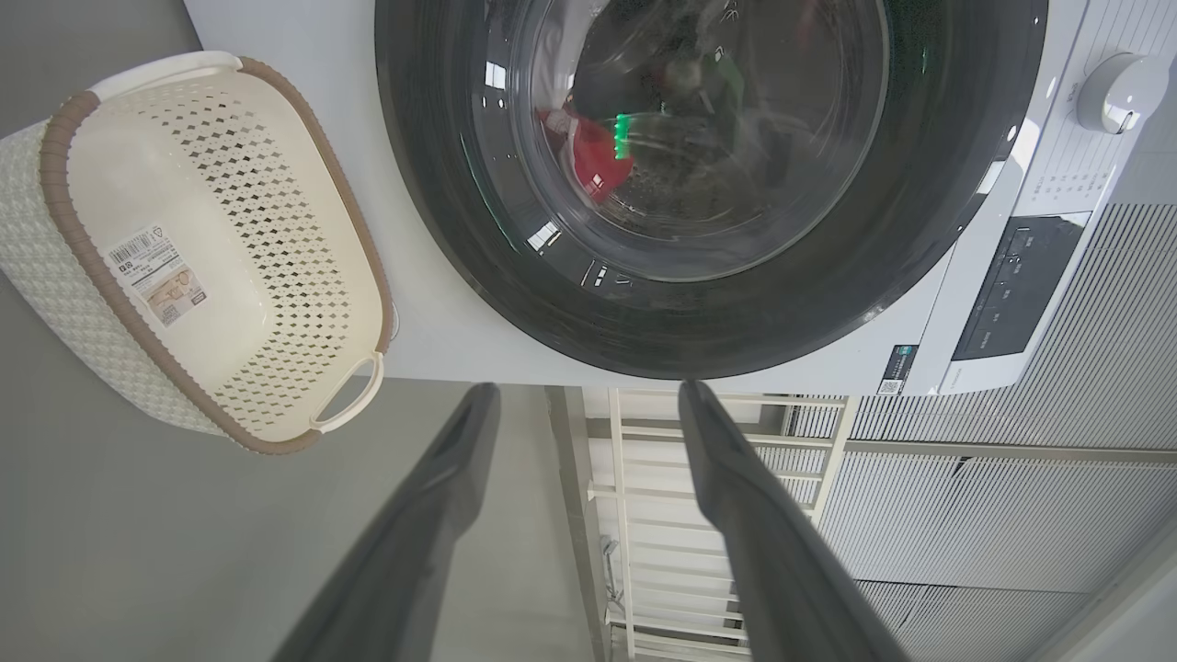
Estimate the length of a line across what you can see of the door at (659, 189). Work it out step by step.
True size ~ 43.6 cm
Edge pixels: (409, 189), (975, 189)
Size in pixels = 975 - 409 = 566 px
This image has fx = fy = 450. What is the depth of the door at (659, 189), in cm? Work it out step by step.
Depth = focal length * true size / size in pixels = 450 * 43.6 / 566 = 34.7 cm
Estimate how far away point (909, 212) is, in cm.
33.1
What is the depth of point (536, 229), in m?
0.422
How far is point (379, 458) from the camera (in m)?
0.688
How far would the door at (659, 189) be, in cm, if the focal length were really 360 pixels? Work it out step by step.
Depth = focal length * true size / size in pixels = 360 * 43.6 / 566 = 27.7 cm
